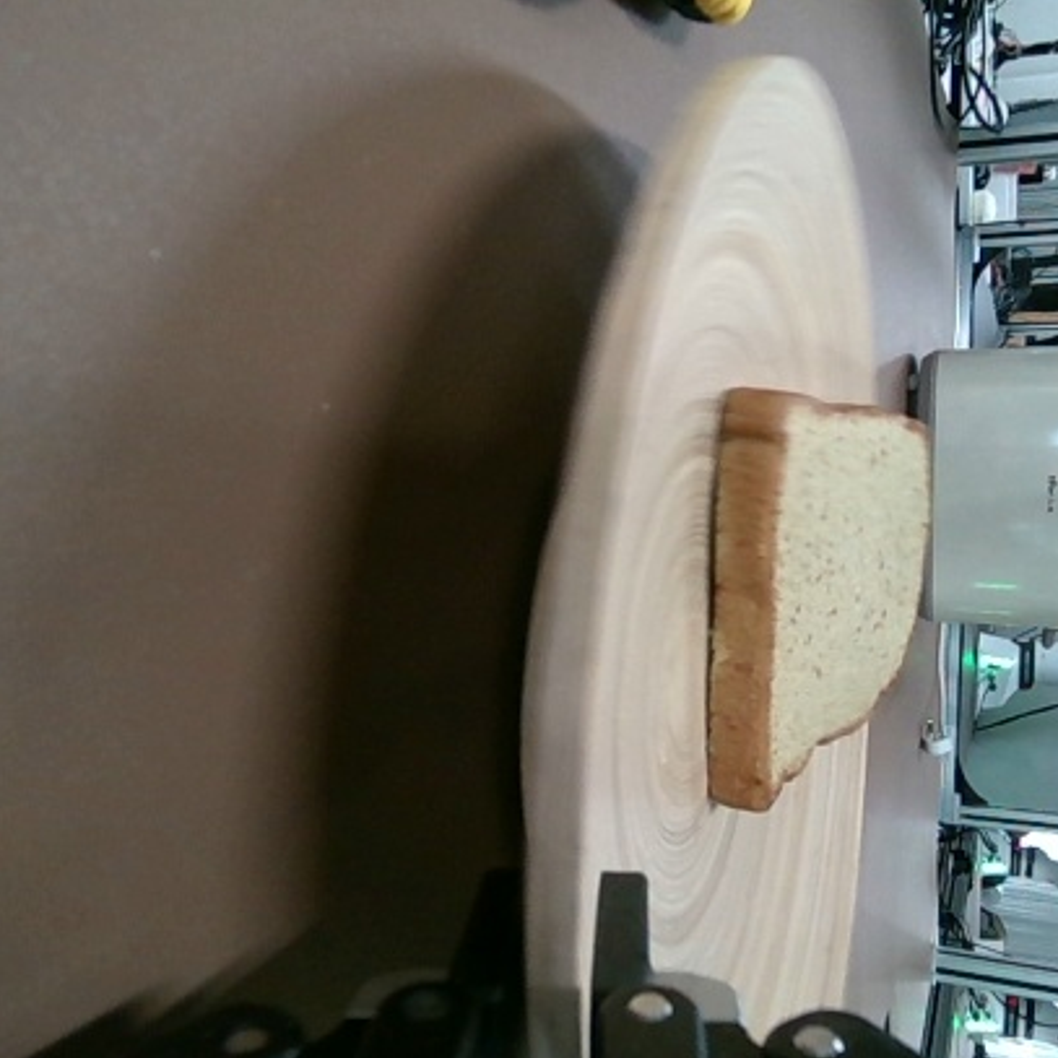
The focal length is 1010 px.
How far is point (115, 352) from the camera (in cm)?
11.2
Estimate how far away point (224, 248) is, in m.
0.13
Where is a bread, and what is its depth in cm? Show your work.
Pixel: (817, 578)
Opposite edges: (815, 746), (822, 400)
Size in pixels = √((822 - 815)² + (746 - 400)²) = 346 px
Real size ≈ 9.3 cm
Depth = focal length · real size / size in pixels = 1010 · 9.3 / 346 = 27.1 cm
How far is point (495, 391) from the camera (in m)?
0.19
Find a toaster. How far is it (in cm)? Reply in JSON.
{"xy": [1025, 487], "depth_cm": 87.6}
